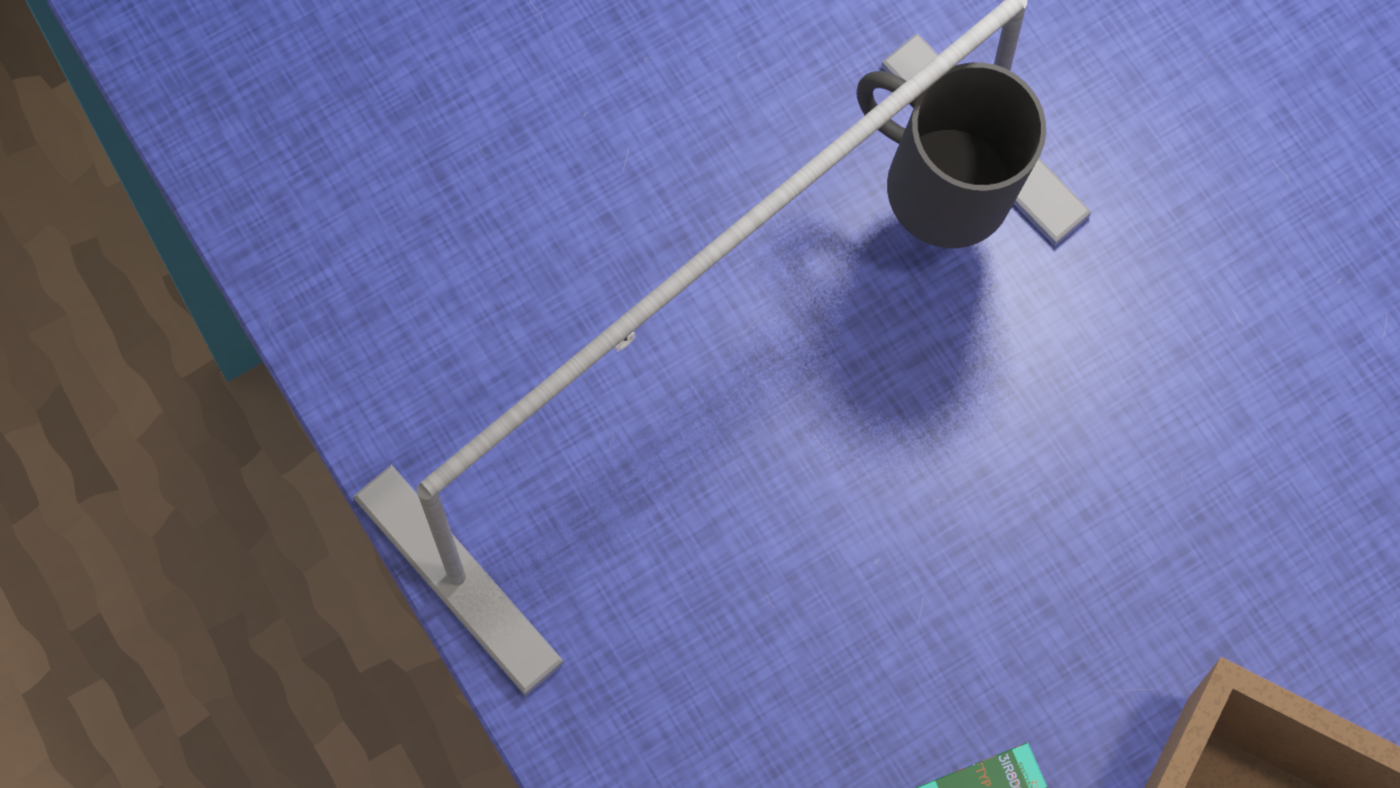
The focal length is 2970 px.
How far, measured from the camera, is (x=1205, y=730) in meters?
1.634

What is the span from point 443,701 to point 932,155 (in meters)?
1.037

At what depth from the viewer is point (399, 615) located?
8.745ft

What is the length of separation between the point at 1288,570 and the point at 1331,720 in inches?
6.51

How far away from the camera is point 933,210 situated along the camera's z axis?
5.585ft

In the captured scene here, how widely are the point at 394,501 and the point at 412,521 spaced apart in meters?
0.017

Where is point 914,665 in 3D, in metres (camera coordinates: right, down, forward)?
(0.127, 0.161, 1.767)

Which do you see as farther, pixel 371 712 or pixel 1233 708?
pixel 371 712

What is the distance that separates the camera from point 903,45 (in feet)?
6.139

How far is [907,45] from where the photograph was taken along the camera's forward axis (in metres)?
1.870

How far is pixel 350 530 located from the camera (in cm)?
268.9

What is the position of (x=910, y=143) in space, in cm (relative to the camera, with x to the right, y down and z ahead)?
(11.8, -14.0, 166.8)

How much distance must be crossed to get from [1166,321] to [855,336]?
0.629 feet

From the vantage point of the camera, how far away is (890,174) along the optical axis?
68.82 inches

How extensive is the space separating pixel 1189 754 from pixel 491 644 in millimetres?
415

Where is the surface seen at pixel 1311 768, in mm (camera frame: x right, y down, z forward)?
(352, 215, 1710)

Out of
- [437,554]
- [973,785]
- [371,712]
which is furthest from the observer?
[371,712]

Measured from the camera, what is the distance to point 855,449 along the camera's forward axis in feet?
5.925

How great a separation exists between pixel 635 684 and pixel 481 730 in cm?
89.4

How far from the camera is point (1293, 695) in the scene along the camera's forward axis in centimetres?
163.9

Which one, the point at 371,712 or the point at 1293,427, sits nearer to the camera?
the point at 1293,427

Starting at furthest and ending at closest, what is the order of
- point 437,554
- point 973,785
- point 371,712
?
point 371,712 > point 437,554 > point 973,785

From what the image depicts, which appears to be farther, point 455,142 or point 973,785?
point 455,142
